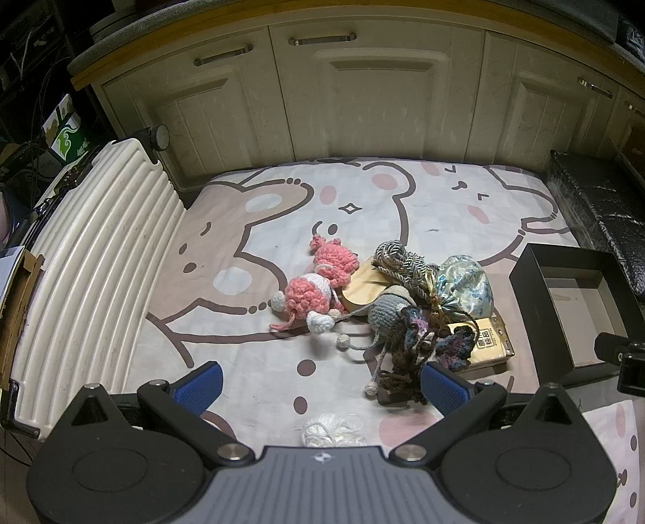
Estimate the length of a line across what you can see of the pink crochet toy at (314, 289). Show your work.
True span ≈ 6.7 cm
Endpoints: (296, 277), (343, 309)
Span in the image = √((343 - 296)² + (309 - 277)²) = 57 px
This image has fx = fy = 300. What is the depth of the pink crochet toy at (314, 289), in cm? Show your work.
Distance from the camera = focal length · true span / span in the image = 300 · 6.7 / 57 = 35.3 cm
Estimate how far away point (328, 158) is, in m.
0.56
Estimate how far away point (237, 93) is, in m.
0.43
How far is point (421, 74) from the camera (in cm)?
38.8
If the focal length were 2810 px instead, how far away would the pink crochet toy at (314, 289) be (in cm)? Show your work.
Distance from the camera = focal length · true span / span in the image = 2810 · 6.7 / 57 = 330.3 cm
